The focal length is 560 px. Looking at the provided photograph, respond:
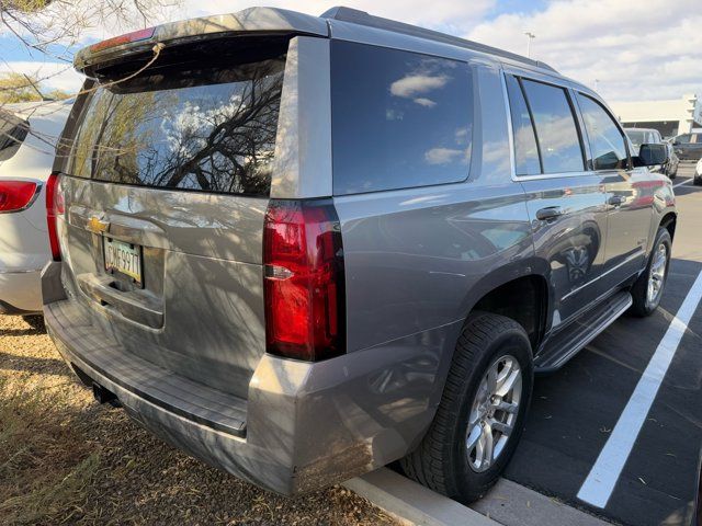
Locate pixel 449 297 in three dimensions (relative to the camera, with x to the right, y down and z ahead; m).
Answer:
(0.39, 0.14, 2.21)

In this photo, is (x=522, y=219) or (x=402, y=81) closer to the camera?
(x=402, y=81)

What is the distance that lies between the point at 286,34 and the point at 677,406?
3353mm

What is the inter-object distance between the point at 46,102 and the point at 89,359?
116 cm

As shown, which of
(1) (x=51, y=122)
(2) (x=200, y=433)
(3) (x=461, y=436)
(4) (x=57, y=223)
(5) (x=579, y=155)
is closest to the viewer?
(2) (x=200, y=433)

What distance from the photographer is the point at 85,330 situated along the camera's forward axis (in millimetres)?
2768

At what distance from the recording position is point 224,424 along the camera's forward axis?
1.92 metres

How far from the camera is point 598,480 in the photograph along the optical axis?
2.83 meters

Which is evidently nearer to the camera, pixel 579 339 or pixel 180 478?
pixel 180 478

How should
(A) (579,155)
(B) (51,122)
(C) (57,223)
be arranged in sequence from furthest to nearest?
(B) (51,122)
(A) (579,155)
(C) (57,223)

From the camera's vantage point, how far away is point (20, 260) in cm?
392

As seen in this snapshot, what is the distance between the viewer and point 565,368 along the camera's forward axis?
163 inches

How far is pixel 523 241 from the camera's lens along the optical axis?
2.69 metres

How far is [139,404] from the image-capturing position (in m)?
2.19

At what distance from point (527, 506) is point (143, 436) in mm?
2016

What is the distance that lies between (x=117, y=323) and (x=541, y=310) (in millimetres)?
2193

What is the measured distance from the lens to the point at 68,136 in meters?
3.08

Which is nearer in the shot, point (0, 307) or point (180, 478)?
point (180, 478)

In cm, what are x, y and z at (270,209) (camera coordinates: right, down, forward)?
(-26, -17, 179)

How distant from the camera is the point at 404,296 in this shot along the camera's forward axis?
79.7 inches

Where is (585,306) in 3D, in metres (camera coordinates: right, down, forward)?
(1.56, 0.29, 3.71)

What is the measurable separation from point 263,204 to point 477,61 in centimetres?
144

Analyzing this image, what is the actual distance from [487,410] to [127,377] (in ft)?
5.36
